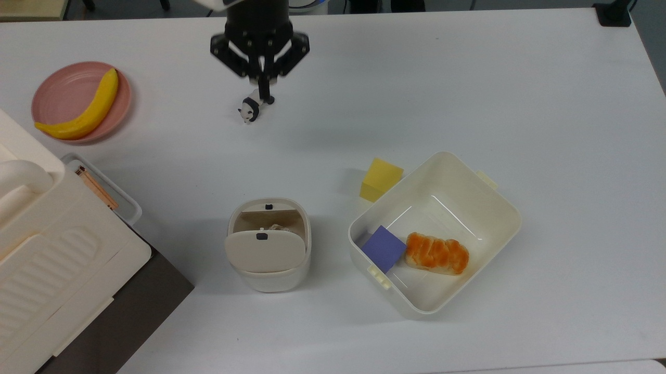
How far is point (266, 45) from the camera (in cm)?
57.6
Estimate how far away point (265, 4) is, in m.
0.511
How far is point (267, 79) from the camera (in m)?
0.629
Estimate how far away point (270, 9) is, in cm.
52.0
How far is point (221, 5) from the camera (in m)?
0.464
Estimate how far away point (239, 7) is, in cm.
51.5
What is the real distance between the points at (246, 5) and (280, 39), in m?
0.077
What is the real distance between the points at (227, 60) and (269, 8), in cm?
10.7
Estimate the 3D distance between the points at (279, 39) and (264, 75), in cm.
5.9
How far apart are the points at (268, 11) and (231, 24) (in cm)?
5.4
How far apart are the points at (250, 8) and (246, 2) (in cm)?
0.8
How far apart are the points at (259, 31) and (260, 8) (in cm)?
3.0
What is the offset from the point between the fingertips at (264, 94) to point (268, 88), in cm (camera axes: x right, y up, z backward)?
0.9, 0.6, 1.8
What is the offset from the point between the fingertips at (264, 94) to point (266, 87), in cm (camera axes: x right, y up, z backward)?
0.7, 0.5, 2.5
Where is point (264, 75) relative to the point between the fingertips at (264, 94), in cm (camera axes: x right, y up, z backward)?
0.7, 1.8, 4.5
